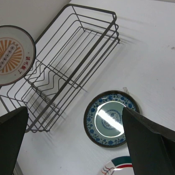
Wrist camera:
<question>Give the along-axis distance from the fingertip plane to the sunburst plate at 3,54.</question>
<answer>0.306 meters</answer>
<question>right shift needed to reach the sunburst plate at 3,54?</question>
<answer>no</answer>
